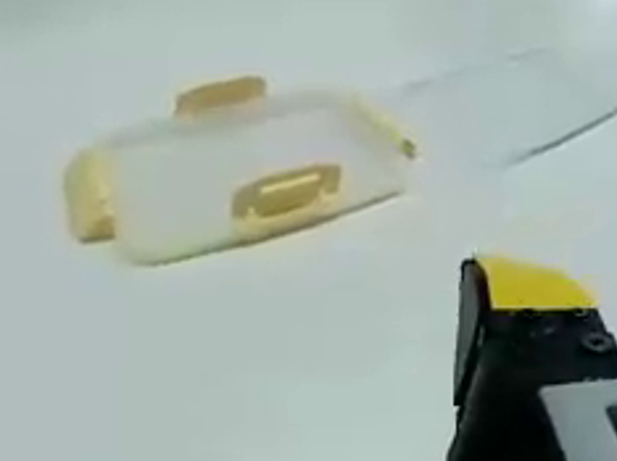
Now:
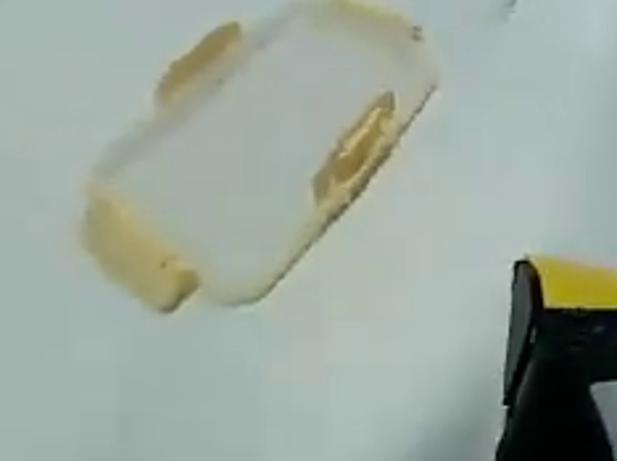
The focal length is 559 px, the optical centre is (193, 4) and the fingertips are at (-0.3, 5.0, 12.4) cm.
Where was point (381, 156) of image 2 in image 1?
[313, 219]
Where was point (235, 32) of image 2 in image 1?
[260, 88]
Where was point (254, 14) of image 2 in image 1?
[283, 83]
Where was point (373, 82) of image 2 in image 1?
[328, 157]
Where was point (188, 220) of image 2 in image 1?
[142, 196]
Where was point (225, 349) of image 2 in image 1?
[109, 285]
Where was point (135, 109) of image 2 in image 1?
[160, 111]
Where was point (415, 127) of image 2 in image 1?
[360, 215]
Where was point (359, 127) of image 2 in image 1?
[290, 178]
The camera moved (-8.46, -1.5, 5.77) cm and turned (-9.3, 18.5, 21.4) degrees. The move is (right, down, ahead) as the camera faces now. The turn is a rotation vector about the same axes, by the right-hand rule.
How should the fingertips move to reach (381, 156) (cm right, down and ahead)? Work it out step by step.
Same point in image 1: (313, 219)
Lens distortion: noticeable, but triangulation still works here
Without the rotation = (313, 219) rotated by (9.3, -18.5, -21.4) degrees = (182, 95)
Disparity in x = 182 - 381 = -199 px
Pixels from centre = 182 - 193 = -11 px
Depth = (focal length * move right - pixels from centre * move ahead) / disparity = (559 * (-8.46) - (-11) * 5.77) / (-199) = (-4729.14 - (-63.47)) / (-199) = -4665.67 / (-199) = 23.4 cm
Right of the camera ≈ 8.5 cm
Down from the camera ≈ 6.8 cm
Offset = (right, down, depth) - fingertips = (8.5, 6.8, 23.4) - (-0.3, 5.0, 12.4) = (8.8, 1.8, 11.0) cm
Between the fingers? no
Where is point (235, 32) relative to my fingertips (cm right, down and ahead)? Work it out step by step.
Same point in image 1: (260, 88)
Lens distortion: small
Without the rotation = (260, 88) rotated by (9.3, -18.5, -21.4) degrees = (91, 2)
Disparity in x = 91 - 235 = -144 px
Pixels from centre = 91 - 193 = -102 px
Depth = (focal length * move right - pixels from centre * move ahead) / disparity = (559 * (-8.46) - (-102) * 5.77) / (-144) = (-4729.14 - (-588.54)) / (-144) = -4140.6 / (-144) = 28.8 cm
Right of the camera = (x - centre x) * depth / focal length = (235 - 193) * 28.8 / 559 = 2.2 cm
Down from the camera = (y - centre y) * depth / focal length = (32 - 4) * 28.8 / 559 = 1.4 cm
Offset = (right, down, depth) - fingertips = (2.2, 1.4, 28.8) - (-0.3, 5.0, 12.4) = (2.5, -3.6, 16.4) cm
Between the fingers? no
